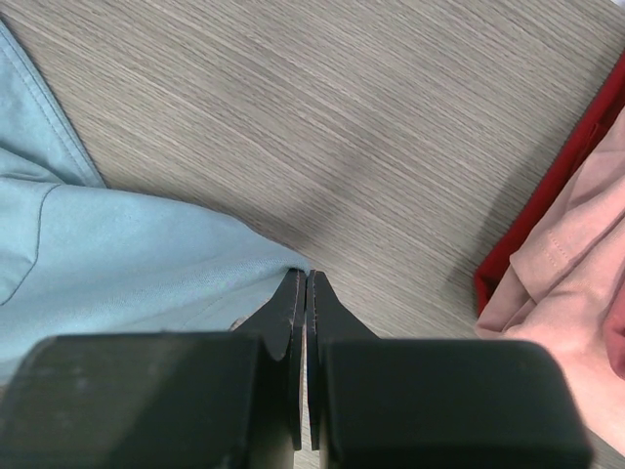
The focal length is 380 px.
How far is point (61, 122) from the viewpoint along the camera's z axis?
232 mm

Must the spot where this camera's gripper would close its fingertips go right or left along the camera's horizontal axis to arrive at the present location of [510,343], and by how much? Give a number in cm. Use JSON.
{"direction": "right", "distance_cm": 2.1}

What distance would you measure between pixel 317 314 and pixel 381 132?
0.572 feet

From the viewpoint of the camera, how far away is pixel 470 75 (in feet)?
0.802

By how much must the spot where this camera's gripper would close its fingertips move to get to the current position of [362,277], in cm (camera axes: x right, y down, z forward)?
(3.5, 1.1, 10.0)

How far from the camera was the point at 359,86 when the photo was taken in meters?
0.241

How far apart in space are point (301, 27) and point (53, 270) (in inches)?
8.42

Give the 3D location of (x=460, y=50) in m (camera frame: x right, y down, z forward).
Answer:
(0.094, -0.118, 0.243)

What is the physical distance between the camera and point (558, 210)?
0.212 metres

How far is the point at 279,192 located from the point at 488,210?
5.41 inches

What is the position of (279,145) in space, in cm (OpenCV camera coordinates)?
(-2.2, -5.6, 24.1)

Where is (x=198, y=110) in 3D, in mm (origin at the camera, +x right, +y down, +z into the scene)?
(-72, -77, 237)

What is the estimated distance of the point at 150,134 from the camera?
23.7 centimetres

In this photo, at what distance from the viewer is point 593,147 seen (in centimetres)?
23.5

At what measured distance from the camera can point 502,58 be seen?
0.245m

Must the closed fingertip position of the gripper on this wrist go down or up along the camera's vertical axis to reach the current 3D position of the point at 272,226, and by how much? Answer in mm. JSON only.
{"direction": "up", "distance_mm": 23}

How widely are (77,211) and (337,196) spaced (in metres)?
0.157

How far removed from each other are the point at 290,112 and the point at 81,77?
0.130 m

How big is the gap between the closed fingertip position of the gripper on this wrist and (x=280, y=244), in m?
0.075

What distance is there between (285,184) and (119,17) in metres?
0.143

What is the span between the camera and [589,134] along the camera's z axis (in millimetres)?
240

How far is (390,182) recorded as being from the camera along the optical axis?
246 mm
